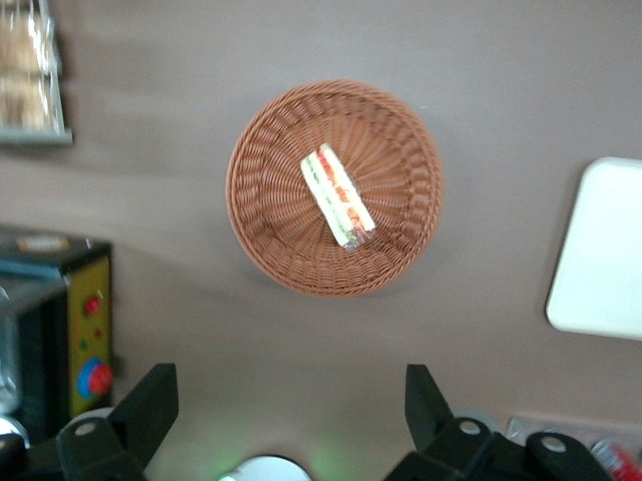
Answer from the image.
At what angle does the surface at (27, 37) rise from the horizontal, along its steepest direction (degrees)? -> approximately 3 degrees
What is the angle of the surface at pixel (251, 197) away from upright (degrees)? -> approximately 38 degrees
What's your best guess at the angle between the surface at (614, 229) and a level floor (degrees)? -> approximately 0 degrees
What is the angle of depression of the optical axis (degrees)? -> approximately 76 degrees
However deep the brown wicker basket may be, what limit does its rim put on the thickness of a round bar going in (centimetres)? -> approximately 27.7 cm
